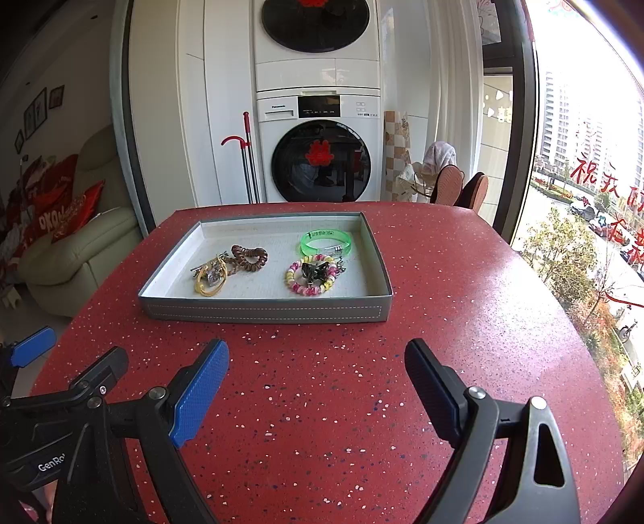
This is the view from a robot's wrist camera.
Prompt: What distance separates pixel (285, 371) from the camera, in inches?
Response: 8.3 inches from the camera.

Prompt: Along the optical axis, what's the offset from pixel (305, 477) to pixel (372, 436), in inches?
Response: That's about 1.0 inches.

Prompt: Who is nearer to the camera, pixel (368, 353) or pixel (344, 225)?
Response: The closer one is pixel (368, 353).

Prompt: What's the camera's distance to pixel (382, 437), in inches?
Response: Roughly 6.2 inches from the viewpoint.

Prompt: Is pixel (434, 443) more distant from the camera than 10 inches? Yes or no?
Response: No

